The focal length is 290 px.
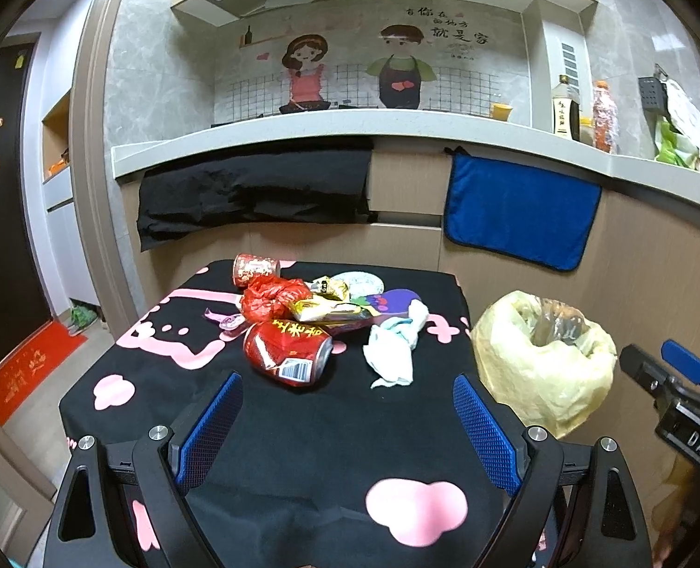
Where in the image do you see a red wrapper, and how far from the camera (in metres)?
(272, 295), 0.408 metres

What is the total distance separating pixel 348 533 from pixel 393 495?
5.4cm

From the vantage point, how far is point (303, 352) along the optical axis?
0.32 meters

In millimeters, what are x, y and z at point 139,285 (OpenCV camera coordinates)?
(-736, -2, 801)

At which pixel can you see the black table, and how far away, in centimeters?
(300, 425), 27.6 centimeters

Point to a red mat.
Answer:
(17,374)

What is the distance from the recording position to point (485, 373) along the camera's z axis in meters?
0.39

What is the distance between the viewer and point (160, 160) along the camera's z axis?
586 mm

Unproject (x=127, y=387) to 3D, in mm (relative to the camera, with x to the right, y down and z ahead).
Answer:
(-319, 146, 298)

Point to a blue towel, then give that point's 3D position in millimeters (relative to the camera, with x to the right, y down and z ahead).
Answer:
(519,211), at (354, -154, 512)

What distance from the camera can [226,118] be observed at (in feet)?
3.50

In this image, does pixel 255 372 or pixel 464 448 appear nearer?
pixel 464 448

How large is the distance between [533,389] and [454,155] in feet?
1.45

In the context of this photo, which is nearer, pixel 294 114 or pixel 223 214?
pixel 294 114

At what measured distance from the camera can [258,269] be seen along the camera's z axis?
52.7cm

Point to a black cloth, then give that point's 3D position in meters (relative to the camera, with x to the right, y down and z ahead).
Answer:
[254, 188], at (-0.202, -0.203, 0.559)

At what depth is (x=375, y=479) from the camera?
0.22m

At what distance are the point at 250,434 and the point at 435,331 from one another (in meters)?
0.29

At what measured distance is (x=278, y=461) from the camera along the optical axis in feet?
0.77

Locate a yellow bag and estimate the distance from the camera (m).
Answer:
[544, 360], 0.307 m

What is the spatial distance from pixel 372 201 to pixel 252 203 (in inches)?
10.31

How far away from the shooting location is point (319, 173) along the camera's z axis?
53.5 cm

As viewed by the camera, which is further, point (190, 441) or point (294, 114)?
point (294, 114)
